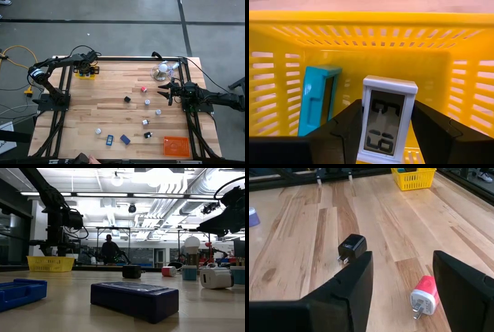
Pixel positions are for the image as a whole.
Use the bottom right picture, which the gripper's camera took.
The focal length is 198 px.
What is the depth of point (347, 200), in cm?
57.2
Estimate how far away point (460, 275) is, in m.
0.075
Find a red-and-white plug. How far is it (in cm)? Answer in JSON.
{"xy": [423, 295], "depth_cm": 22.1}
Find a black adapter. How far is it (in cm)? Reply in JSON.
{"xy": [350, 248], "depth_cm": 30.9}
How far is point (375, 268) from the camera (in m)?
0.315
